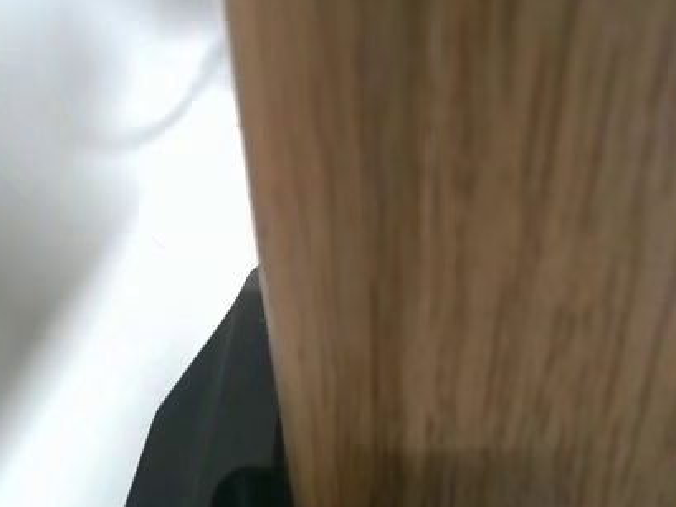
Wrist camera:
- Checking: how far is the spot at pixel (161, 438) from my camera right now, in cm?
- I'd say 6.5cm.
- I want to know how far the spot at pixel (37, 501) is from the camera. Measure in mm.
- Roughly 174mm from the viewpoint.
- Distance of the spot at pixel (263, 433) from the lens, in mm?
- It's roughly 62mm from the lens.
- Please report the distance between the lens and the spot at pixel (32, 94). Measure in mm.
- Close to 200mm.
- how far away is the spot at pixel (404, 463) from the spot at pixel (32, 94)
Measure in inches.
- My estimate is 7.4in.
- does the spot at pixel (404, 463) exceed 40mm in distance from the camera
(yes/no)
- Yes.
